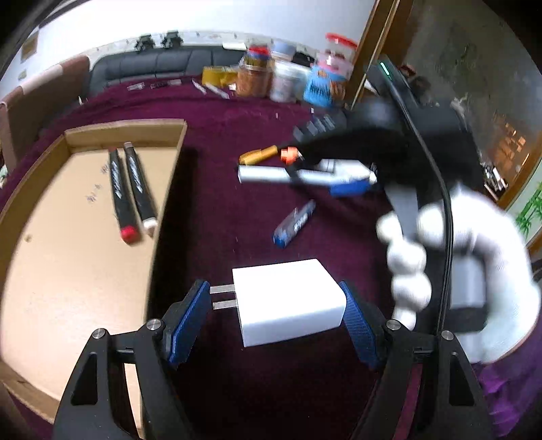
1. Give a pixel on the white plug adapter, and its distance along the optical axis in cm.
288,301, 10.0 centimetres
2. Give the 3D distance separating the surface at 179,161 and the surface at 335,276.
Roughly 20.7 centimetres
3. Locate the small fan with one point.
Not in this picture
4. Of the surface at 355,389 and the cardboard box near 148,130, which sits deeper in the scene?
The cardboard box near 148,130
